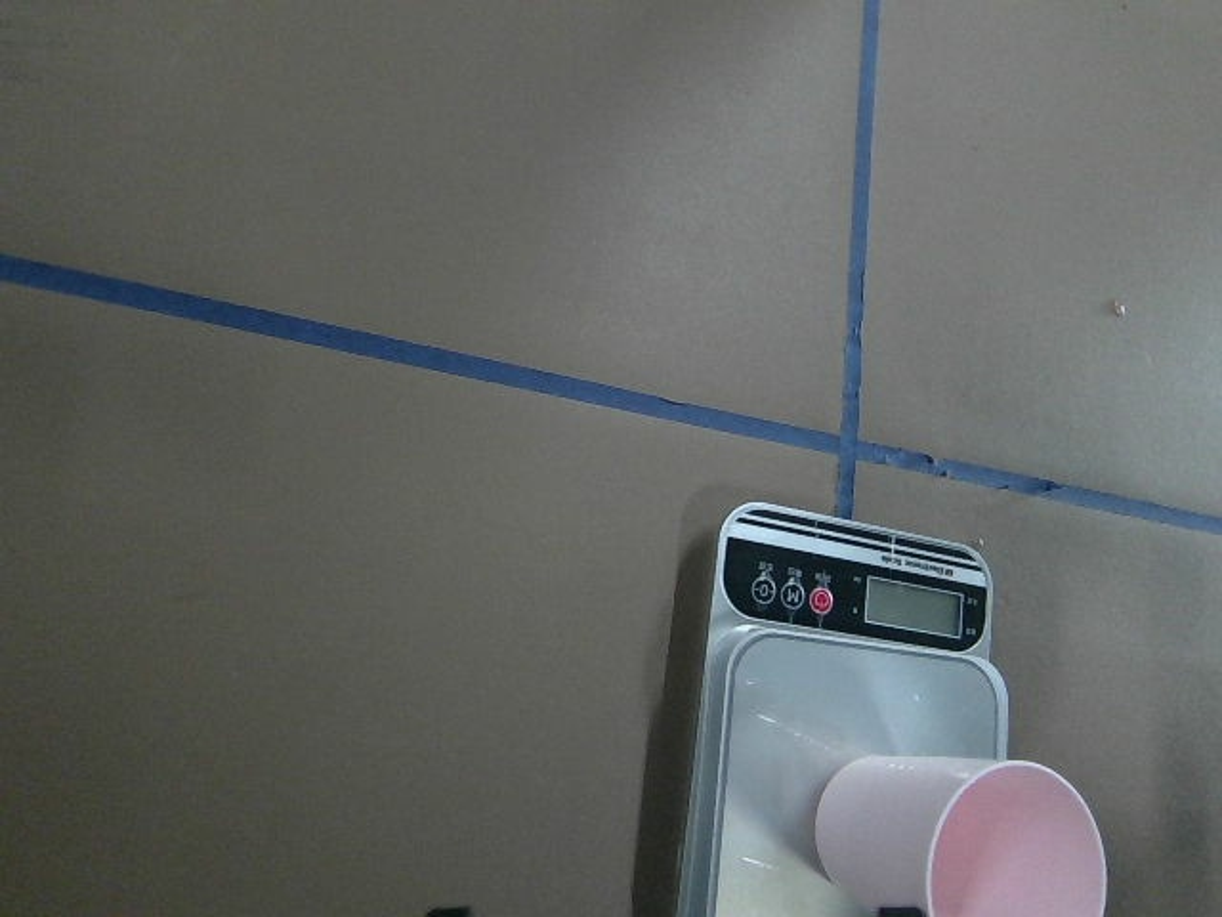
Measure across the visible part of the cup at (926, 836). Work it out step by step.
Physical span ~ 10.1 cm
Opposite edges: (816, 836), (1098, 836)
Span in the image = 1098 - 816 = 282 px
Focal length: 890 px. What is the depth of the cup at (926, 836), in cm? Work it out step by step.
Depth = focal length * physical span / span in the image = 890 * 10.1 / 282 = 31.9 cm
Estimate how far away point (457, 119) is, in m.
0.392
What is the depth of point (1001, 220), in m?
0.496
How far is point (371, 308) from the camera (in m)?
0.366
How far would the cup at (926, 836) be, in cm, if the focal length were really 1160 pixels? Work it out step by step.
Depth = focal length * physical span / span in the image = 1160 * 10.1 / 282 = 41.5 cm
